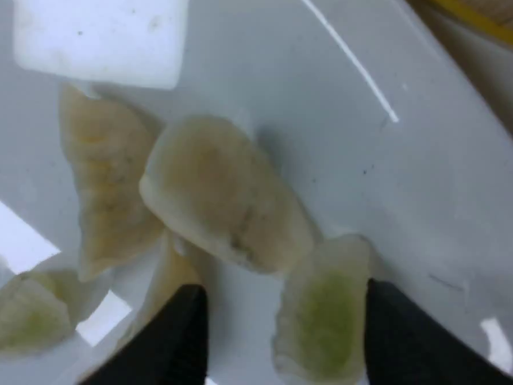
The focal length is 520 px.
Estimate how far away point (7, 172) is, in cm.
16.8
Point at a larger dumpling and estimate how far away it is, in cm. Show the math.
Position in the image: (216, 193)
Endpoints: (161, 135), (291, 265)
Apparent size = √((291 − 161)² + (265 − 135)²) = 184 px
True size ≈ 5.3 cm
Depth = focal length × true size ÷ apparent size = 520 × 5.3 ÷ 184 = 15.0 cm
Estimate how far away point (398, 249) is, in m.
0.150
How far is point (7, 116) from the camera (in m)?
0.165
